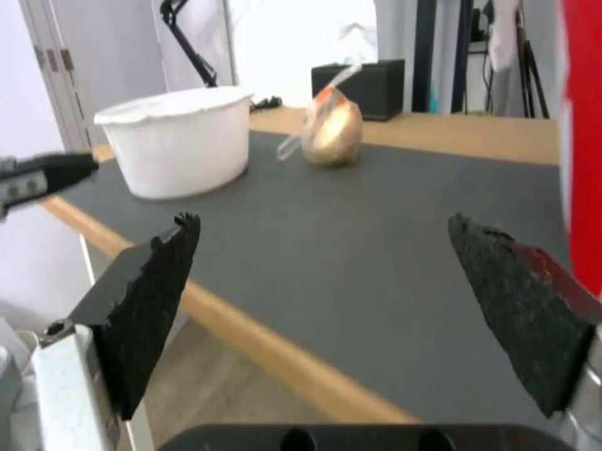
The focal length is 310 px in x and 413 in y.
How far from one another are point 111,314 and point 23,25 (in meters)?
1.098

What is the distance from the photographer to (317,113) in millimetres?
502

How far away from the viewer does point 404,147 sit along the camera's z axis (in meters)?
0.567

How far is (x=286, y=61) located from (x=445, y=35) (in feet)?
2.384

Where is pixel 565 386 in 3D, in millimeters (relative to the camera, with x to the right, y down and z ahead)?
(66, 30, 75)

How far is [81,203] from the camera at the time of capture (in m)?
0.472

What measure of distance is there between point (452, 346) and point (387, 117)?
0.567 meters

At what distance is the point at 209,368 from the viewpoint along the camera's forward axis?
50.05 inches

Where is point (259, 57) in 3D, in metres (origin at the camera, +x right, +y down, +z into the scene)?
(-0.139, -0.420, 1.033)

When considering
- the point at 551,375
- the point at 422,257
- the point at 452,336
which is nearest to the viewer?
the point at 551,375

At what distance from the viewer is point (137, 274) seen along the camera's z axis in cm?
8.8

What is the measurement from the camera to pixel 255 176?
1.686 ft

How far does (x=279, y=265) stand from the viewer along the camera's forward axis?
0.318 m

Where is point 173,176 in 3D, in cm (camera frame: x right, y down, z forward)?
(-17.5, -4.9, 42.2)

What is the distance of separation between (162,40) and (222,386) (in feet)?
3.502

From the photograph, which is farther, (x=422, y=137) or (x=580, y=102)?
(x=422, y=137)

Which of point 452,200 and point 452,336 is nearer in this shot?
point 452,336

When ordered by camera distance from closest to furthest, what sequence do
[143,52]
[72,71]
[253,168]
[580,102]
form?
[580,102], [253,168], [72,71], [143,52]

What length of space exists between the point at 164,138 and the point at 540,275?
0.405 m

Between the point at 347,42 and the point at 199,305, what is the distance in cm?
66.0

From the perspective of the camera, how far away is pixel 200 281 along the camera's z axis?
30.8 cm

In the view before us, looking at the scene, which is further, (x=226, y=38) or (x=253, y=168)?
(x=226, y=38)

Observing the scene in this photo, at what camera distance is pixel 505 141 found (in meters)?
0.547
